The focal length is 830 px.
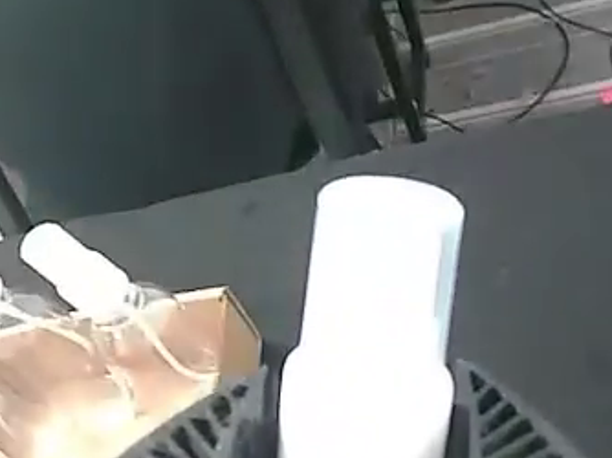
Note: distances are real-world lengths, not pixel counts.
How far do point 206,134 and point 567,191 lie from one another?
423 millimetres

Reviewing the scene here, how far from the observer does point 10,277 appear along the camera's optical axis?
49.8 centimetres

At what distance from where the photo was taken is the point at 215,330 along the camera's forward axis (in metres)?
0.373

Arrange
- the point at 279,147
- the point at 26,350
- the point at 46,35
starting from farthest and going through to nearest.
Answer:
the point at 279,147, the point at 46,35, the point at 26,350

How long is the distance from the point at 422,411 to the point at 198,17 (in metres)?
0.589

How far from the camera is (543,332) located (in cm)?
35.1

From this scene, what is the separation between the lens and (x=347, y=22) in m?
0.771

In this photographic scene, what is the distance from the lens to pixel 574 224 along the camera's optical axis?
37.6 centimetres

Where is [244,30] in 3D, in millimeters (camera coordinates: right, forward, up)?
(-50, 690, 163)

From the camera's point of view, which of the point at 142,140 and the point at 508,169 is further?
the point at 142,140

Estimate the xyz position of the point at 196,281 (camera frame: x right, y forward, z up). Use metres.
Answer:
(-0.057, 0.438, -0.028)

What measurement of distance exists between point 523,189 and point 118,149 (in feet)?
1.475

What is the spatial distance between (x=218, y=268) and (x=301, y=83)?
35.3cm

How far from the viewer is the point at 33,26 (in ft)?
2.121

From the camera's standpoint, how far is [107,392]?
0.403 m

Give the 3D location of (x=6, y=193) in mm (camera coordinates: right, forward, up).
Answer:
(-291, 824, 35)

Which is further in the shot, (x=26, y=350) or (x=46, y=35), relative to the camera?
(x=46, y=35)

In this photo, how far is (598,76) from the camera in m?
1.200

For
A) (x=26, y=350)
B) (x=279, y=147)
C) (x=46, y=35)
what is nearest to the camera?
(x=26, y=350)

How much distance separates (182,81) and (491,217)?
0.379 meters

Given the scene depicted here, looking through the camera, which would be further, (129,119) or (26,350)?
(129,119)

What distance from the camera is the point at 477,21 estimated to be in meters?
1.359

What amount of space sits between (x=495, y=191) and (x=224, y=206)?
150mm
